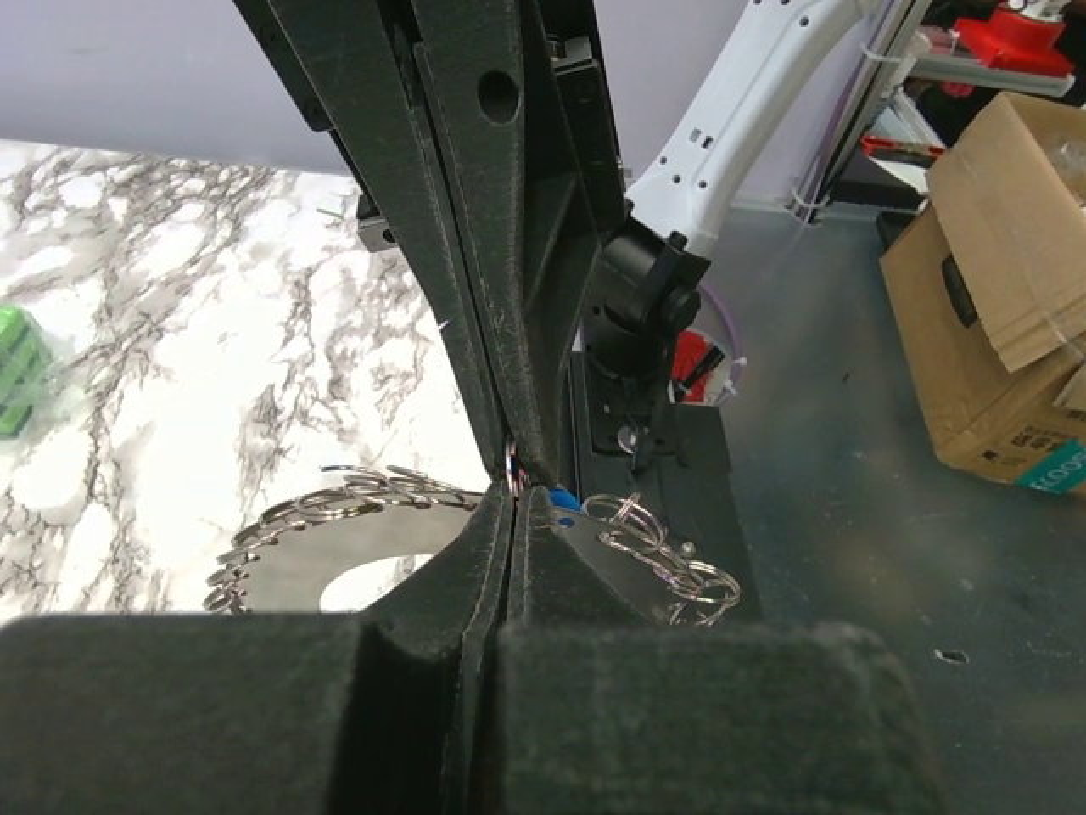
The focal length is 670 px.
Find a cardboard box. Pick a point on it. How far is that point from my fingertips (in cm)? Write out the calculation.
Where the fingertips would meet: pixel (519, 499), depth ≈ 14.9 cm
Cardboard box: pixel (986, 272), depth ≈ 51.4 cm
Forward = object depth − fingertip depth = 51.4 − 14.9 = 36.5 cm
Right of the fingertips ≈ 35.0 cm
Down from the fingertips ≈ -13.1 cm
Total distance = √(forward² + right² + down²) = √(36.5² + 35.0² + (-13.1)²) = 52.2 cm
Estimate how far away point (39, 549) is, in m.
0.420
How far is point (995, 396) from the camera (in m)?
0.506
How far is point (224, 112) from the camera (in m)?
0.698
